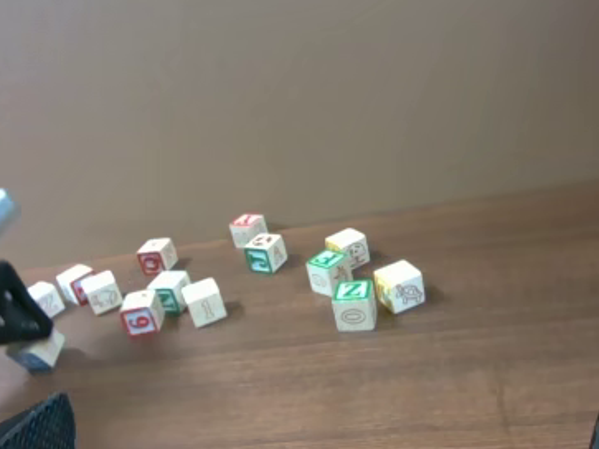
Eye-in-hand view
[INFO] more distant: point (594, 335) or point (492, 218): point (492, 218)
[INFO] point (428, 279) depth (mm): 475
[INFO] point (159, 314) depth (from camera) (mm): 504
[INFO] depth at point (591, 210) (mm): 521
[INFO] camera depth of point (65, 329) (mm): 540
